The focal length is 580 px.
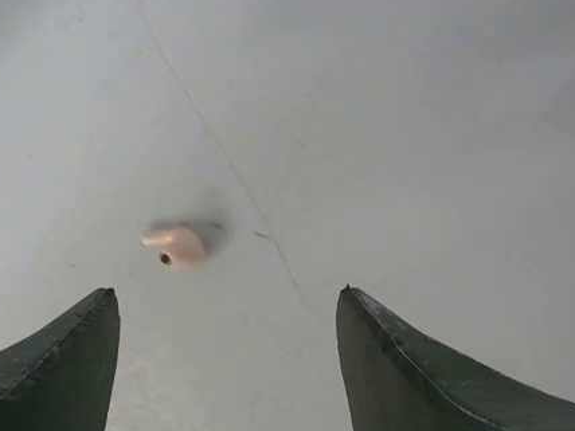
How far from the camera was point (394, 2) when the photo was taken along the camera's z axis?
199 millimetres

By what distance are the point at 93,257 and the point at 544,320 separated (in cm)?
18.1

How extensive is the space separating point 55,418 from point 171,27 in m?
0.179

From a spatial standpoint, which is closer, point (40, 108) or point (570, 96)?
point (570, 96)

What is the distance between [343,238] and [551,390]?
8.2 centimetres

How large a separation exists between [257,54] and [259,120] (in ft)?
0.080

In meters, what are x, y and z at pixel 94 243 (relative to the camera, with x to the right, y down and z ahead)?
(-0.087, 0.013, 0.253)

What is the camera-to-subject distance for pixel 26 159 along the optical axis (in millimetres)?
265

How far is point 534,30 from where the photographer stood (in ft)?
0.604

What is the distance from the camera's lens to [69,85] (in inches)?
9.94

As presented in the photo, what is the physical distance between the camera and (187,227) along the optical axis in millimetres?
234

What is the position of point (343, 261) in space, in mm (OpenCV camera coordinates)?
(19, 17, 211)

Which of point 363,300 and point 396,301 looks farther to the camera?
point 396,301

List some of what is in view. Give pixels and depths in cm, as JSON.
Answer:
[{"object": "loose cream earbud", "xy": [178, 241], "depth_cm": 23.2}]

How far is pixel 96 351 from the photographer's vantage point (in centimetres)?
11.4

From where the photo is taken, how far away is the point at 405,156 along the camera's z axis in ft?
0.658

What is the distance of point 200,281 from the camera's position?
0.233 meters

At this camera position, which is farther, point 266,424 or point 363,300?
point 266,424
